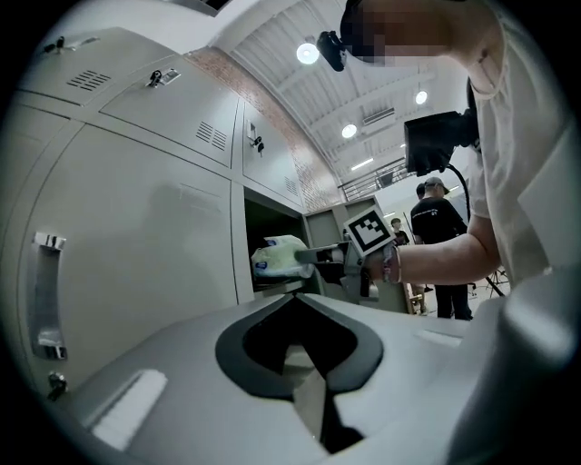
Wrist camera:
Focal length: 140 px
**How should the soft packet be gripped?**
Gently, without squeezing hard

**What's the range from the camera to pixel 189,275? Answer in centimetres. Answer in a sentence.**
Seen from the camera, pixel 189,275 lies at a depth of 13.6 centimeters.

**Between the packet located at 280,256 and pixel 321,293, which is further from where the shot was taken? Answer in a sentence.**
Of pixel 321,293 and the packet located at 280,256, the one sitting further away is pixel 321,293.

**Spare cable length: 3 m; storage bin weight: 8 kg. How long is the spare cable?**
The spare cable is 3 m long.

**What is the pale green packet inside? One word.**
Locker

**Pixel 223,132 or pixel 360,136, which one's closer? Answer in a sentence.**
Depth-wise, of pixel 360,136 and pixel 223,132, the nearer is pixel 223,132.

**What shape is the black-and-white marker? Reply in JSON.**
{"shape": "square"}

